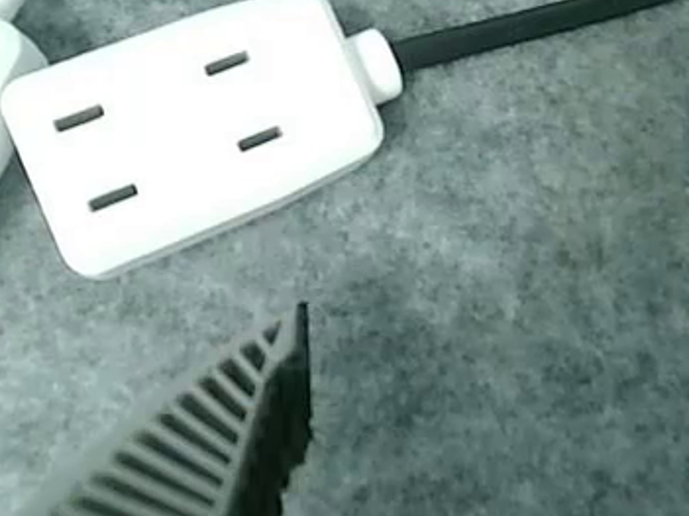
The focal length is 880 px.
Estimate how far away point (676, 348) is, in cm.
15.2
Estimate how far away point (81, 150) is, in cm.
12.2
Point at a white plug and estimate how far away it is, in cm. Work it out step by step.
Position in the image: (189, 128)
Opposite edges: (34, 190), (387, 47)
Apparent span = sqrt((387 - 34)^2 + (190 - 47)^2) = 381 px
True span: about 5.7 cm
Distance = focal length * true span / apparent span = 880 * 5.7 / 381 = 13.2 cm
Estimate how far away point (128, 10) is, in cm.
14.7
